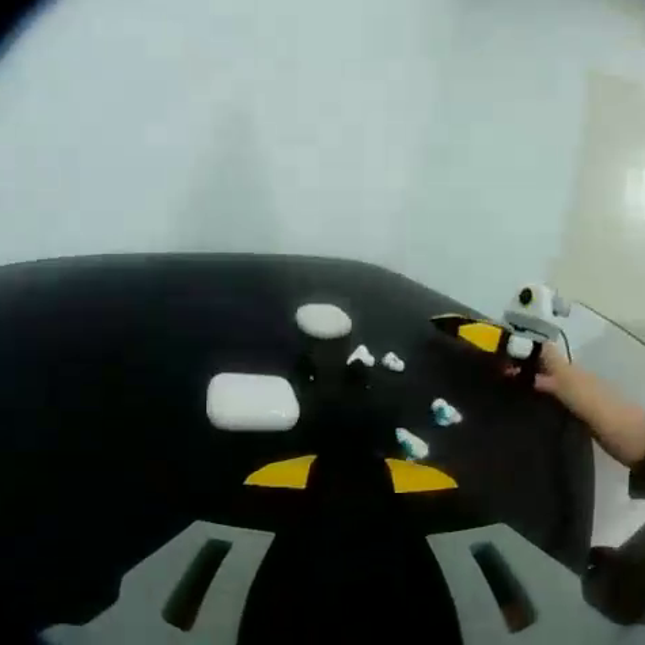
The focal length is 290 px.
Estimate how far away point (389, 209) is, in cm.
85.5
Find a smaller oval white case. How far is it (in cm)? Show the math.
Position in the image: (322, 319)
Edges: (296, 321), (351, 321)
Apparent size = 351 - 296 = 55 px
Actual size ≈ 6.2 cm
Depth = focal length · actual size / apparent size = 290 · 6.2 / 55 = 32.7 cm
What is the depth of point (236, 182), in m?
0.48
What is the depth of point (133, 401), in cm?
14.0
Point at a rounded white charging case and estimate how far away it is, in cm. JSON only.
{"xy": [253, 401], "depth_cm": 16.4}
